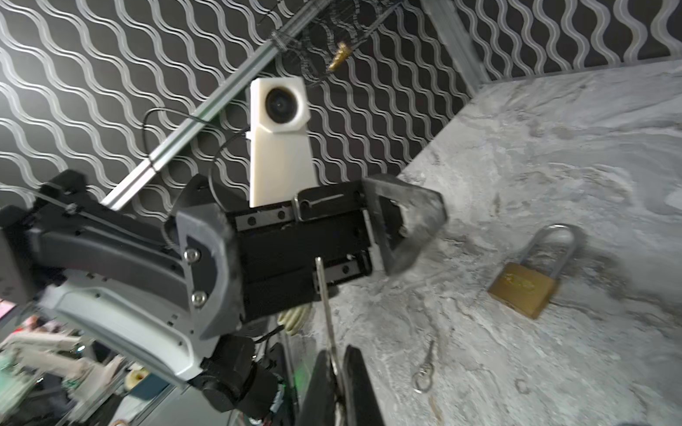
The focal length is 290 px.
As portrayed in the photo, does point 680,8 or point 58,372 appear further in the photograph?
point 58,372

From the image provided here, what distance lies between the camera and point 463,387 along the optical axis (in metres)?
0.316

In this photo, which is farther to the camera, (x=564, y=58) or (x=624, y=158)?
(x=564, y=58)

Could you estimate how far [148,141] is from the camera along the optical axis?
58.3cm

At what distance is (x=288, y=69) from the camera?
2.064ft

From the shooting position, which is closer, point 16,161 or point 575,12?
point 575,12

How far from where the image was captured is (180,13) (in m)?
0.542

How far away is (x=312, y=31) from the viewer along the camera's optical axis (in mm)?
622

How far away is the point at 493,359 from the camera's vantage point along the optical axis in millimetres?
314

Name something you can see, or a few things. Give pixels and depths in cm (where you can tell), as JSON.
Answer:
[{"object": "key", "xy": [324, 303]}, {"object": "brass padlock", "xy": [524, 287], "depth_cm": 32.4}]

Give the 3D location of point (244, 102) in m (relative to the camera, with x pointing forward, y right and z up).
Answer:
(0.619, -0.210, 0.224)

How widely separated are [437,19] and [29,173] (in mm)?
918

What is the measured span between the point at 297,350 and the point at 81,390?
1.009 m

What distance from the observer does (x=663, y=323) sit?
0.247 meters

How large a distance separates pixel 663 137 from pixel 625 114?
0.069 m

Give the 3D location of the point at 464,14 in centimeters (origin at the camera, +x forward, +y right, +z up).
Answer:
(67.2, 29.1, 44.1)

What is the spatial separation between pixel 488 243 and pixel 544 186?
10.9 cm

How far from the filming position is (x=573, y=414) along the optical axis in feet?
0.816
